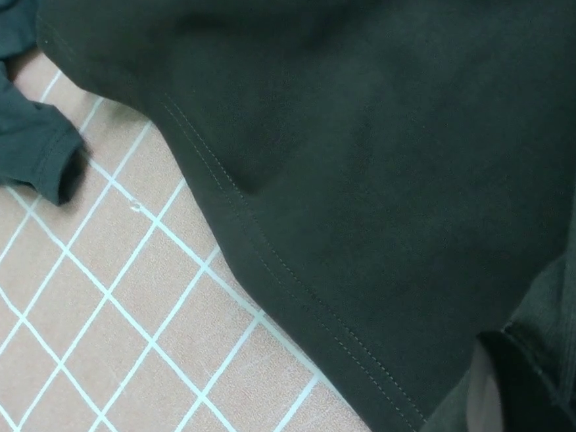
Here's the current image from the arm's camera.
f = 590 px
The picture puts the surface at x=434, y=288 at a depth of 23.8 cm.
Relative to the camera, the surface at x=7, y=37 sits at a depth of 36.2 cm.
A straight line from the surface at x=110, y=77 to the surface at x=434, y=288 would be 18.6 cm long.
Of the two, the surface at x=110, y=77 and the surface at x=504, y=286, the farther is the surface at x=110, y=77.
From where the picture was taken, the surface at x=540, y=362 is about 10.3 cm away.
